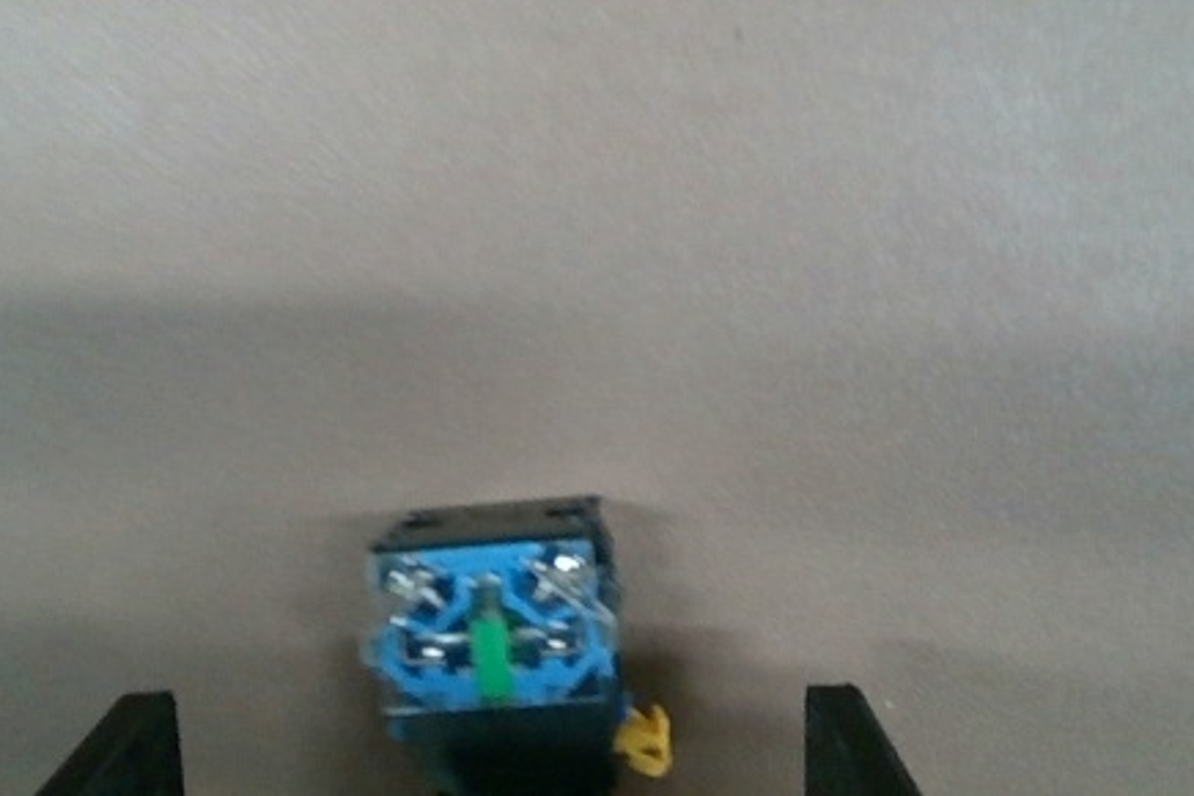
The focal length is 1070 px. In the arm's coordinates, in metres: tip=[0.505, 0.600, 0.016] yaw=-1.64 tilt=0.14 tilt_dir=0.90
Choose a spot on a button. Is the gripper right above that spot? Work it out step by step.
Button: pixel (500, 684)
Going straight down, the gripper lands at: (493, 703)
Error right in the picture ≈ 0.004 m
Error up in the picture ≈ 0.007 m
Picture right, in the arm's axes = (cos(yaw), sin(yaw)) = (cos(-1.64), sin(-1.64)) = (-0.069, -0.998)
Picture up, in the arm's axes = (-sin(yaw), cos(yaw)) = (0.998, -0.069)
Move = error right * picture right + error up * picture up = 0.004 * (-0.069, -0.998) + 0.007 * (0.998, -0.069) = (0.007, -0.004) m
New position = tip + move = (0.505, 0.600) + (0.007, -0.004) = (0.512, 0.596) m
Length of the move = sqrt(0.007^2 + (-0.004)^2) = 0.008 m
Lined up (within 0.02 m)? 0.008 < 0.02, so yes
